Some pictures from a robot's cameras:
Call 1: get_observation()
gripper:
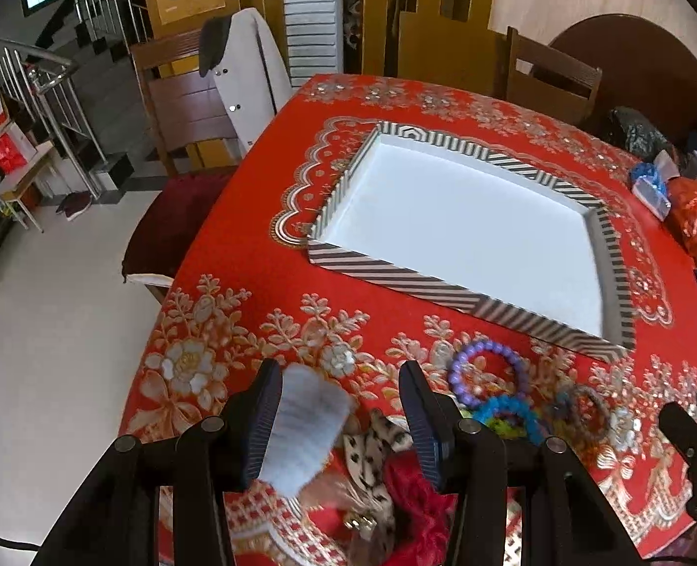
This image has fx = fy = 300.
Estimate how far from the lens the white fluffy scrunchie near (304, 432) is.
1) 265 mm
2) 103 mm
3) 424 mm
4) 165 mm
4
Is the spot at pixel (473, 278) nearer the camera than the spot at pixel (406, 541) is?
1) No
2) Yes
1
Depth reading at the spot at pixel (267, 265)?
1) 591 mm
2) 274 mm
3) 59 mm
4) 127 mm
2
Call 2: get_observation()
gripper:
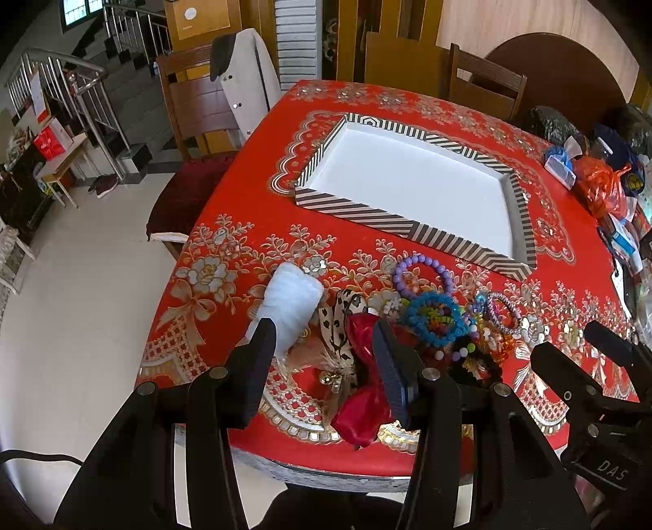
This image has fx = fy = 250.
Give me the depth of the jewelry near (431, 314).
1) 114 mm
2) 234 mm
2
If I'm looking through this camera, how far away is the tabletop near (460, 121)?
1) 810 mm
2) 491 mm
2
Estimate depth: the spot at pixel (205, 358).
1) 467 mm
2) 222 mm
2
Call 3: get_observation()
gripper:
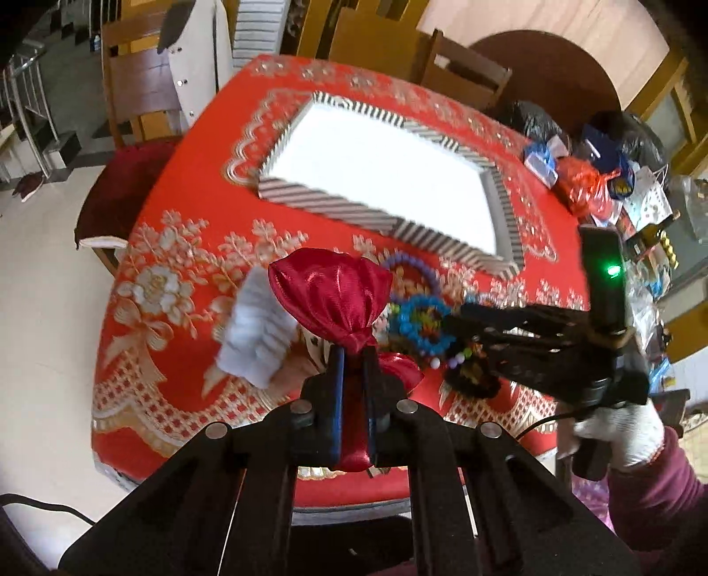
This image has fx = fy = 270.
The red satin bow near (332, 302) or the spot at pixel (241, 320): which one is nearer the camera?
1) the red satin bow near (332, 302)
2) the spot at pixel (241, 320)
1
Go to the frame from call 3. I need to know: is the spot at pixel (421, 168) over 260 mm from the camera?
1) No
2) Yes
2
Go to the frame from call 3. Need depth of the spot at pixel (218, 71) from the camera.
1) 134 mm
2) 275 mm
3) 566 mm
3
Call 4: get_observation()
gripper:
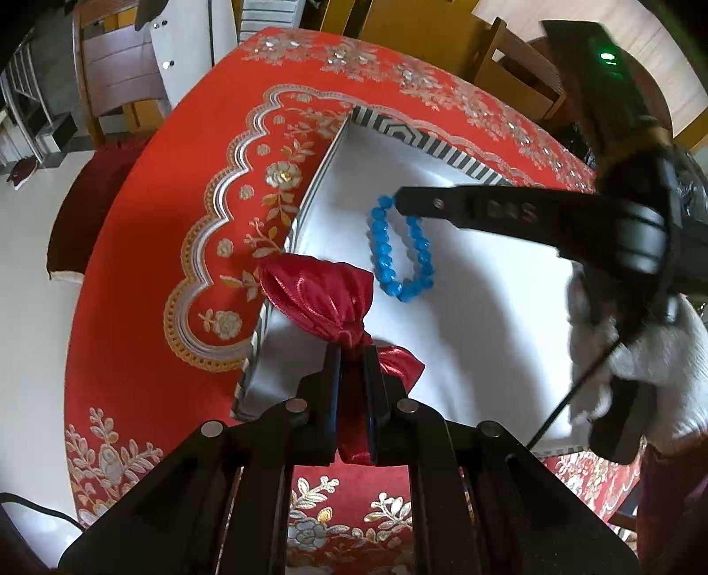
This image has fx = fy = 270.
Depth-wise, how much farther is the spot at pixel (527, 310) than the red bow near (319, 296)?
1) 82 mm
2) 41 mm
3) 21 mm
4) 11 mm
1
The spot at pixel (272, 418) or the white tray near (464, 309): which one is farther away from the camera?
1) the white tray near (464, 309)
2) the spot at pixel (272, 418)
1
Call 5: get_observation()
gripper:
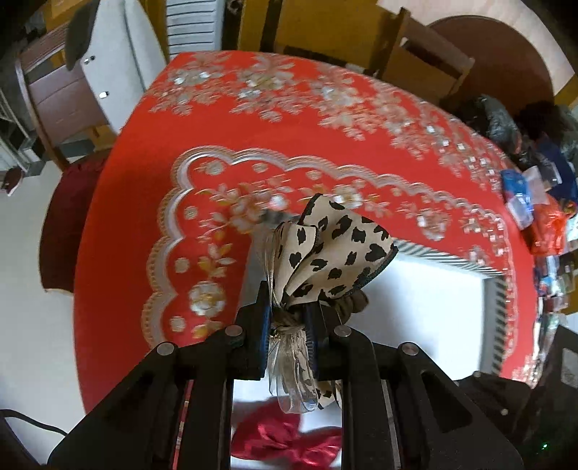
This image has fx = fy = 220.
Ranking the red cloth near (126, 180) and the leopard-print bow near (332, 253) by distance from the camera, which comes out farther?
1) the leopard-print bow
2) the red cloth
2
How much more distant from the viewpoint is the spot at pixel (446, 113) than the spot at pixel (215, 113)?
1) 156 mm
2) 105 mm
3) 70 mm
1
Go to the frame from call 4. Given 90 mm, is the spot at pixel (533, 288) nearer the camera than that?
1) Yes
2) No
2
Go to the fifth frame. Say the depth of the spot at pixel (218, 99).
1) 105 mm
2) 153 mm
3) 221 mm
3
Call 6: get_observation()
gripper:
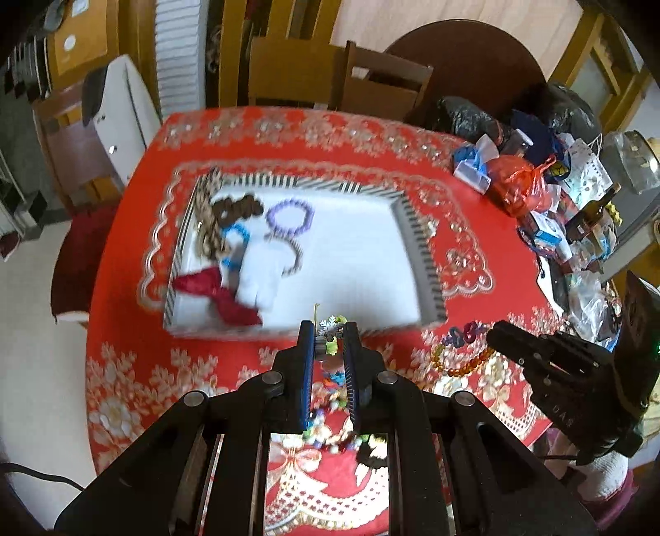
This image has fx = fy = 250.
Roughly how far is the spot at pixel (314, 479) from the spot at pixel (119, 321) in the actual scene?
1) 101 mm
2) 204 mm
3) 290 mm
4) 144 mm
3
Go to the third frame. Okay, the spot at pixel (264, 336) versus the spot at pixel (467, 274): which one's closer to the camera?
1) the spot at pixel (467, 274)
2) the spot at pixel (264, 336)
2
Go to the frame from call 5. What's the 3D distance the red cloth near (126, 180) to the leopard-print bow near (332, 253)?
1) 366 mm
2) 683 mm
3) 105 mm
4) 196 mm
4
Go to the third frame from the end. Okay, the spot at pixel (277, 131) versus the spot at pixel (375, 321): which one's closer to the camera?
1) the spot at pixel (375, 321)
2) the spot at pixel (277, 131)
1
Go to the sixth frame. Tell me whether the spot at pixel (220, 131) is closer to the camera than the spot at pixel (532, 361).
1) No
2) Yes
1
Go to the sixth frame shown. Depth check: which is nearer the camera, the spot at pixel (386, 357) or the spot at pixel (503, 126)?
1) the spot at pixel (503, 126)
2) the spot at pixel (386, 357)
2
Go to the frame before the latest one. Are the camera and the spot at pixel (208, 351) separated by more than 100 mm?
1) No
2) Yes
1
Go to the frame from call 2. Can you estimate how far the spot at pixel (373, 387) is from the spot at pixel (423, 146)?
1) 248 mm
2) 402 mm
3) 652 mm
2
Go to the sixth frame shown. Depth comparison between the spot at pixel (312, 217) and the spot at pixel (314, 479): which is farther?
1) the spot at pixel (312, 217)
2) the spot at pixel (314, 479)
1
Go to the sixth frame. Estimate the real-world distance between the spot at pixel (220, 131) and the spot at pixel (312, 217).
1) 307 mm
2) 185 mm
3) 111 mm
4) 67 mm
1
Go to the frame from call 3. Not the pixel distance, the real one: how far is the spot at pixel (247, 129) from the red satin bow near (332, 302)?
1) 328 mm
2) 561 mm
1
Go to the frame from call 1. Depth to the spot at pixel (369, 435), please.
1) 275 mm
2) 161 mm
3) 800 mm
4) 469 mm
2
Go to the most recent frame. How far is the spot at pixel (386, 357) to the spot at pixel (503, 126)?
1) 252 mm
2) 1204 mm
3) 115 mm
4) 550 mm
2
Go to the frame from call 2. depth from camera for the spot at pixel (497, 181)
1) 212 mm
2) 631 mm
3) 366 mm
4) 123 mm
3
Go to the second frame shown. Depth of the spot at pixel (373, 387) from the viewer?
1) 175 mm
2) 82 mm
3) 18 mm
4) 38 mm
1
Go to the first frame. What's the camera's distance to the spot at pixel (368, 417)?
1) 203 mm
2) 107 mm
1
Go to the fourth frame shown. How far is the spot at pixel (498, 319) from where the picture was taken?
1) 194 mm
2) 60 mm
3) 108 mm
1
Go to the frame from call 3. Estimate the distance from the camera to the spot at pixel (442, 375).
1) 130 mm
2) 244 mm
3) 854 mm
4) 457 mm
2
